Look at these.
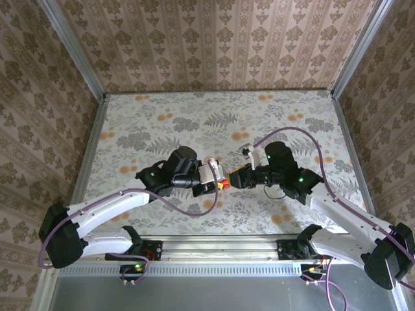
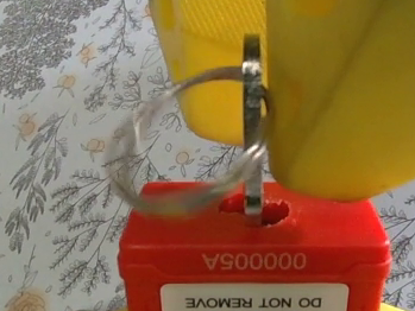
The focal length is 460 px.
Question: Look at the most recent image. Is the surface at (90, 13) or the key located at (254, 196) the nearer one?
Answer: The key located at (254, 196)

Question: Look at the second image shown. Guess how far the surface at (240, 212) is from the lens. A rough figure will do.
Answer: 71 millimetres

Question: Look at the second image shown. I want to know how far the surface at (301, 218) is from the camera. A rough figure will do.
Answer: 67 millimetres

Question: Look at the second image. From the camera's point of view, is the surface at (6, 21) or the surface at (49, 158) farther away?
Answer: The surface at (6, 21)

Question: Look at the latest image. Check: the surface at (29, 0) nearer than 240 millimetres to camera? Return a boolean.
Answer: False

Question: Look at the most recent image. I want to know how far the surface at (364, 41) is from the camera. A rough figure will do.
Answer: 40 millimetres

